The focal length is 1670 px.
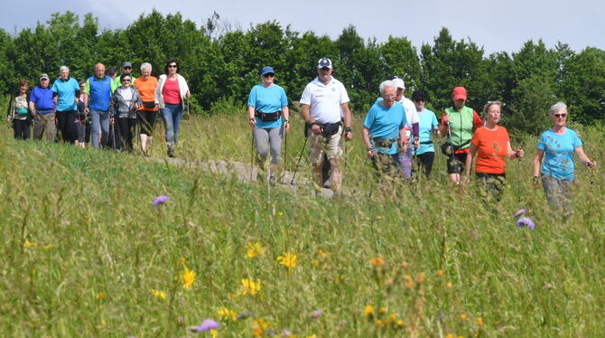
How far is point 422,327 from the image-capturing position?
15.7 ft

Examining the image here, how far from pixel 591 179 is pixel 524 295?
624 cm

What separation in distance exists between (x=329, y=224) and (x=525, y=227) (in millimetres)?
903

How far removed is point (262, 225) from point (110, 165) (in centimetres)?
643

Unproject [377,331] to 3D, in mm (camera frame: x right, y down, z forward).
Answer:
(204, 439, 4531)

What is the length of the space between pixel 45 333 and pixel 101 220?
3679 millimetres

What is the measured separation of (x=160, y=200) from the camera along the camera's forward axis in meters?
7.25

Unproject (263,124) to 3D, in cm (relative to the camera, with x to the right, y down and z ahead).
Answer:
(-50, -57, 2139)

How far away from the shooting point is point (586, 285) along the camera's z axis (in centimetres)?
700

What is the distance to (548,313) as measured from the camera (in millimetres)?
6437

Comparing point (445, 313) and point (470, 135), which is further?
point (470, 135)

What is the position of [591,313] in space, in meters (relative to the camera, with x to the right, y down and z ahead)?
(1.04, 0.52, 6.01)

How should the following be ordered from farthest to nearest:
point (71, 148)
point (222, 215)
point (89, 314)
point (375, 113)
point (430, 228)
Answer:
point (71, 148)
point (375, 113)
point (430, 228)
point (222, 215)
point (89, 314)

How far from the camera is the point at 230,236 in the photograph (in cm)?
850

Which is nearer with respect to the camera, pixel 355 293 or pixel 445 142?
pixel 355 293

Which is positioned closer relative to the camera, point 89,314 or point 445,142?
point 89,314

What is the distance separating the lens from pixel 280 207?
404 inches

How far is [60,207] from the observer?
705 centimetres

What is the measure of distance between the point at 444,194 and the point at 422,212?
178 millimetres

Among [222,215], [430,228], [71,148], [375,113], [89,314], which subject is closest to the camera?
[89,314]

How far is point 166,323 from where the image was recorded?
5.69 m

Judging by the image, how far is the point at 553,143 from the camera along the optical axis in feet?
52.6

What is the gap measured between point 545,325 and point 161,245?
2.12 metres
